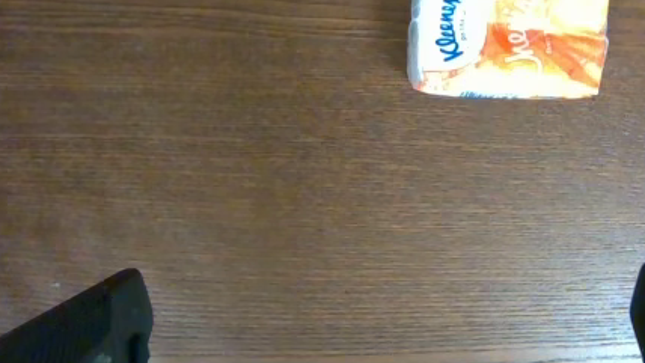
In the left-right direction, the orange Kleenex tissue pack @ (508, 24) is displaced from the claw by 4.4 cm to the right.
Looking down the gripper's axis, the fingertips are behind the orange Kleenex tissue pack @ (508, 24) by 11.4 cm.
